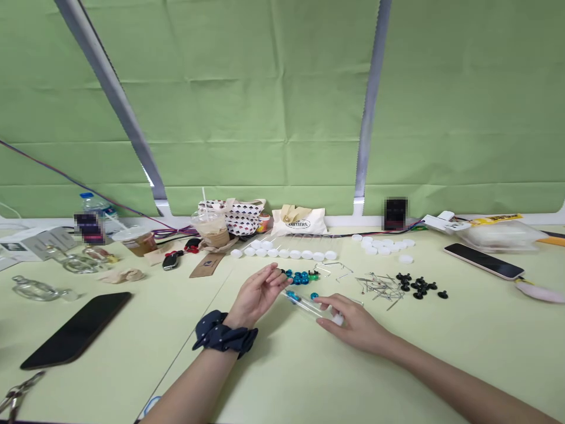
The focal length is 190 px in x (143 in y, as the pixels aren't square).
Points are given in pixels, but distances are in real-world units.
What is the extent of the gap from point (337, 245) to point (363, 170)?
0.364 m

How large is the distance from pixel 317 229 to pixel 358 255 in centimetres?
19.0

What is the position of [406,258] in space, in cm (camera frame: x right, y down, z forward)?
(36.1, 18.0, 49.8)

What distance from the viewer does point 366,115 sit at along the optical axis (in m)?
0.544

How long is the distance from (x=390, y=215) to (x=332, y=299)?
508 millimetres

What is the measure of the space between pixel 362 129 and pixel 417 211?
0.425 metres

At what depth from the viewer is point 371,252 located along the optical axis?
0.546 meters

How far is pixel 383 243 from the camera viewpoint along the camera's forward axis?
22.69 inches

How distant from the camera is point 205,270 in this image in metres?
0.566

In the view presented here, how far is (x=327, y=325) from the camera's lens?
0.979ft

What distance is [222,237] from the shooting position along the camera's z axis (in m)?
0.631

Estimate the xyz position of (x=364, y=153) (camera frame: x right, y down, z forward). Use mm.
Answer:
(282, -266, 609)

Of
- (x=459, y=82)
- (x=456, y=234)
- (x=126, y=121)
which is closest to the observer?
(x=459, y=82)

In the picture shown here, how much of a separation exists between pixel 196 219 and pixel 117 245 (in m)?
0.326

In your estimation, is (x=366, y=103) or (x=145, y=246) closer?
(x=366, y=103)

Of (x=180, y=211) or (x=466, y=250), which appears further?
(x=180, y=211)

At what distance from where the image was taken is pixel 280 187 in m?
0.680

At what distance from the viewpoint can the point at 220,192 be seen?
0.737 m

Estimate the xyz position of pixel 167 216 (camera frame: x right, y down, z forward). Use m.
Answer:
(-0.464, 0.023, 0.843)

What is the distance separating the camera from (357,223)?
0.670 metres

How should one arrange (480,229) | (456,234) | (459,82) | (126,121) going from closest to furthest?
1. (459,82)
2. (480,229)
3. (456,234)
4. (126,121)

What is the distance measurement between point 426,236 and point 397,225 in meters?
0.110
